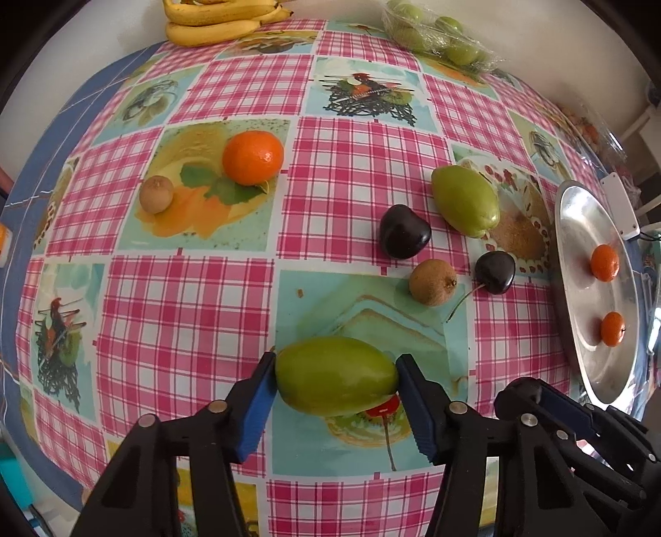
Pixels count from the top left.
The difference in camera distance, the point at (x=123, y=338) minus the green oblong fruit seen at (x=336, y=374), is 0.8 in.
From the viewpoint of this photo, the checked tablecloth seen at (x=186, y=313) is 4.8 in away.
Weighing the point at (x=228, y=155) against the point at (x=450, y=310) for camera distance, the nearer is the point at (x=228, y=155).
